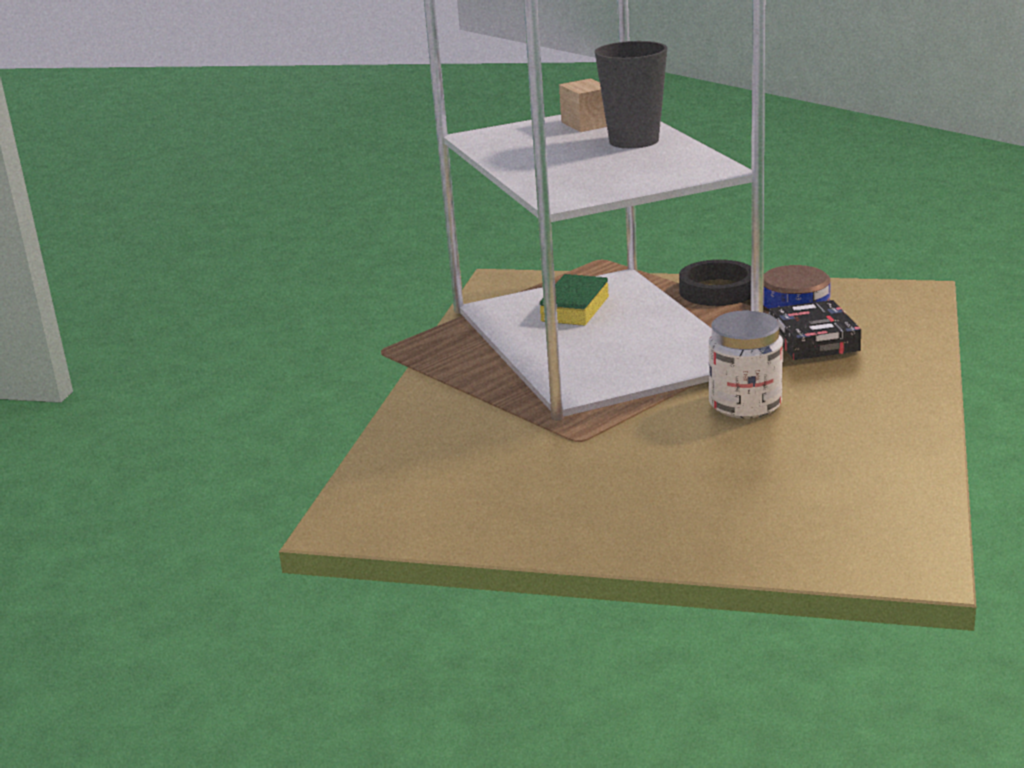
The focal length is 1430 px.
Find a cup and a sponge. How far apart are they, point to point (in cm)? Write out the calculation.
Cup: pixel (632, 91), depth ≈ 158.3 cm
Sponge: pixel (578, 298), depth ≈ 174.0 cm
Gap in the image plane ≈ 22.5 cm
Depth gap = 174.0 − 158.3 = 15.7 cm
Total distance = √(gap in the image plane² + depth gap²) = √(22.5² + 15.7²) = 27.4 cm
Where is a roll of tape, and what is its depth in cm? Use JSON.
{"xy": [715, 292], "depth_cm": 177.2}
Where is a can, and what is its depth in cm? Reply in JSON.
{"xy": [795, 286], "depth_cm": 172.9}
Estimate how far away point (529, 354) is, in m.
1.673
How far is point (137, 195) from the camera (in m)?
4.977
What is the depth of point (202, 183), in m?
5.048
